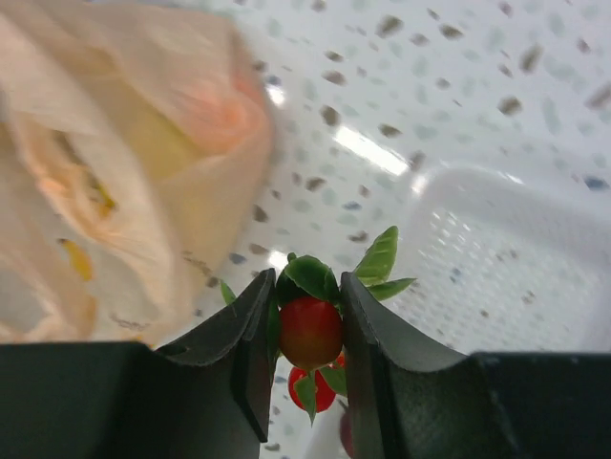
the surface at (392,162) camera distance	38.3 cm
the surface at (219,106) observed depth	31.4 cm
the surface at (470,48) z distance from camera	35.7 cm
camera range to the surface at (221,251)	38.1 cm
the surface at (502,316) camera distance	38.3 cm
